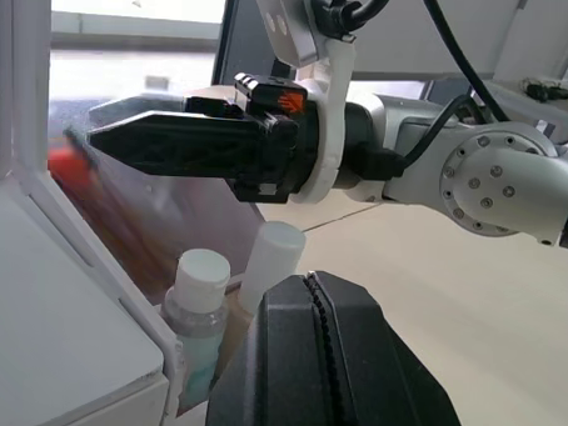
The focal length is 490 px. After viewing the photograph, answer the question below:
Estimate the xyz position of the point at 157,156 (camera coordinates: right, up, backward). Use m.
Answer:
(-0.058, 0.026, -0.225)

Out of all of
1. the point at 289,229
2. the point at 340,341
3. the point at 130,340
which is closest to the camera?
the point at 340,341

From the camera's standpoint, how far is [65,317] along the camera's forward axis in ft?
0.51

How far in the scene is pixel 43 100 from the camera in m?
0.19

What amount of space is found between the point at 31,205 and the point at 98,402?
0.10 meters

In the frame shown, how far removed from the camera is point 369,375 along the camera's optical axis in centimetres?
6.5

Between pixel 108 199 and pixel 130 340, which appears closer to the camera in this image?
pixel 130 340

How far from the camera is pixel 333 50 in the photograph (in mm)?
234

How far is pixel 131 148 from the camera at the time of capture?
0.727ft

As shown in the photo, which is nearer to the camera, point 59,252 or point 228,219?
point 59,252

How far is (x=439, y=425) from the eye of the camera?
62 mm

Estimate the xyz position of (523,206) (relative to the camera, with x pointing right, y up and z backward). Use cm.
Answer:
(11.6, 0.3, -24.5)

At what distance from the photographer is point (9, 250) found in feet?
0.56

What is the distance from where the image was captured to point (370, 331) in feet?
0.23

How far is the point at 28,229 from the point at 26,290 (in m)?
0.03

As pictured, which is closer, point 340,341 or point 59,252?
point 340,341

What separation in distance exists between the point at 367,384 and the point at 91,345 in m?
0.11

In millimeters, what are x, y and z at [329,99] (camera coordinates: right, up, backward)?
(21, 54, -241)

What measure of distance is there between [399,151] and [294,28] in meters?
0.09

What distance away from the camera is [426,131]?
26.4 centimetres

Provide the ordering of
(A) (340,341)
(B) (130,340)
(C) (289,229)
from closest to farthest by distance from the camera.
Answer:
1. (A) (340,341)
2. (B) (130,340)
3. (C) (289,229)

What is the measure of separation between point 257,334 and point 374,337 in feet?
0.06

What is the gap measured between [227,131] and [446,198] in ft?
0.40
